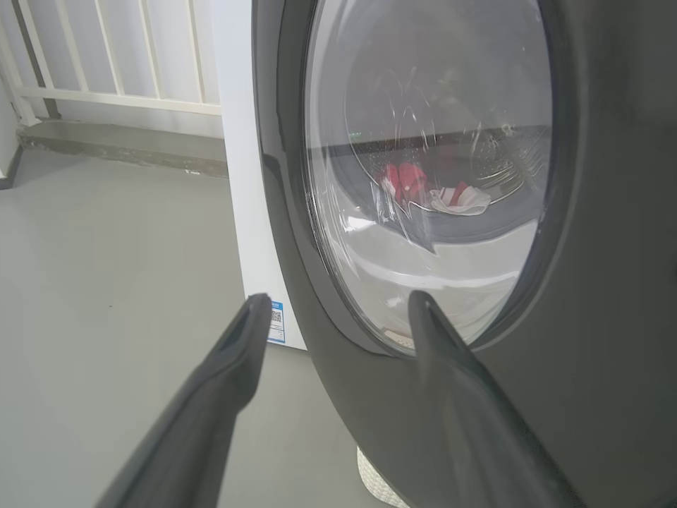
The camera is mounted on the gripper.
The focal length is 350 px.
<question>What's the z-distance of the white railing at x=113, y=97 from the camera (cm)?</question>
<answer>154.0</answer>
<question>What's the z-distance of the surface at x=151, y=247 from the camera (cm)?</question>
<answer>103.4</answer>
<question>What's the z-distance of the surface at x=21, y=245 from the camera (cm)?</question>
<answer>101.3</answer>
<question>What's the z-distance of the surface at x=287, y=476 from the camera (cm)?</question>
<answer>51.5</answer>
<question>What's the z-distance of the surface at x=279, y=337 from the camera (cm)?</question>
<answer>68.5</answer>
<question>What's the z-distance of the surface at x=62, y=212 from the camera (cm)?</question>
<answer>119.4</answer>
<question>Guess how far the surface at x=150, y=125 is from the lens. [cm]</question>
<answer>164.4</answer>
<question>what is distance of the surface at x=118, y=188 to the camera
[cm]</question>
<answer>137.7</answer>
